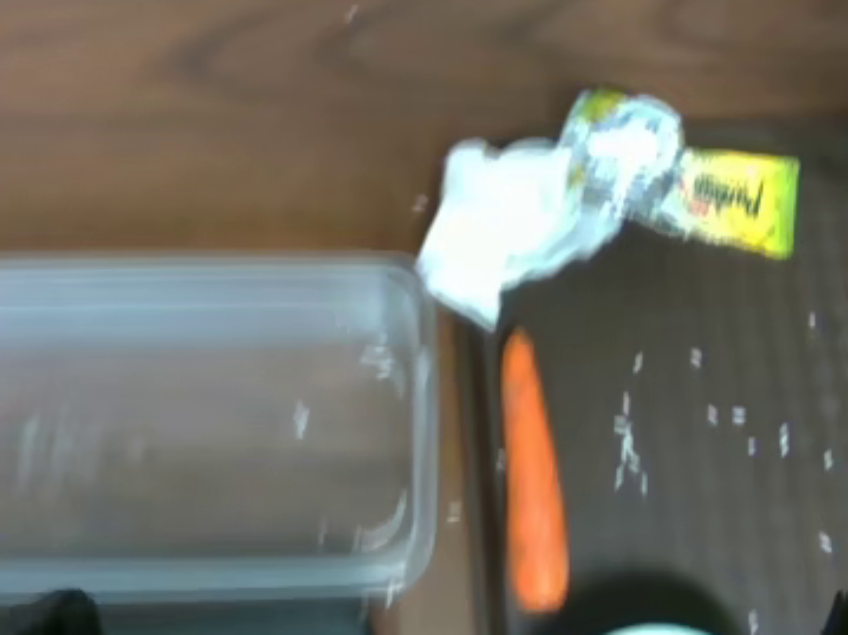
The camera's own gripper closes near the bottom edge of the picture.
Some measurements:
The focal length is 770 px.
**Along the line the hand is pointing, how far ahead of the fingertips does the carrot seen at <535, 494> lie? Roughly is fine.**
9 in or so.

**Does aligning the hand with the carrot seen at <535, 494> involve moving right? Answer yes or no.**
Yes

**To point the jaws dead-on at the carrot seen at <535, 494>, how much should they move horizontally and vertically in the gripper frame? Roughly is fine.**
Move the gripper 1 in to the right and 6 in down.

